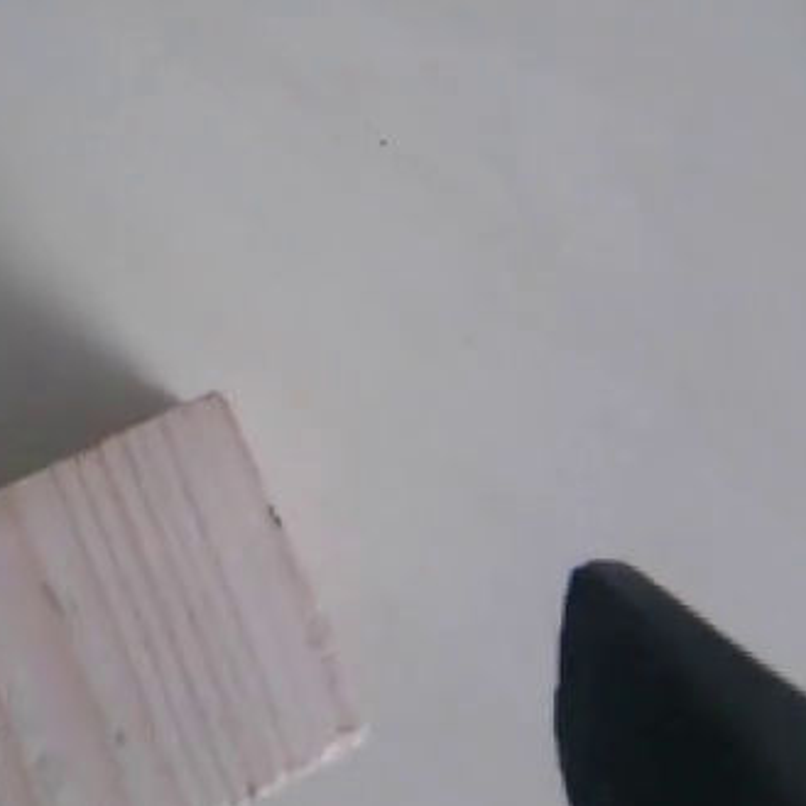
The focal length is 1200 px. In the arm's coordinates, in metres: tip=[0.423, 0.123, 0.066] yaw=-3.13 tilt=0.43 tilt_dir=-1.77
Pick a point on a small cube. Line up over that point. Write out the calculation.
Small cube: at (148, 677)
Where the gripper would land: (215, 597)
Offset right in the picture ~ -0.009 m
Offset up in the picture ~ -0.010 m
Picture right, in the arm's axes = (cos(yaw), sin(yaw)) = (cos(-3.13), sin(-3.13)) = (-1.000, -0.012)
Picture up, in the arm's axes = (-sin(yaw), cos(yaw)) = (0.012, -1.000)
Move = offset right * picture right + offset up * picture up = -0.009 * (-1.000, -0.012) + (-0.010) * (0.012, -1.000) = (0.009, 0.010) m
Target = tip + move = (0.423, 0.123) + (0.009, 0.010) = (0.432, 0.133) m
Distance to move = sqrt(0.009**2 + 0.010**2) = 0.013 m
Lined up already (within 0.02 m)? 0.013 < 0.02, so yes
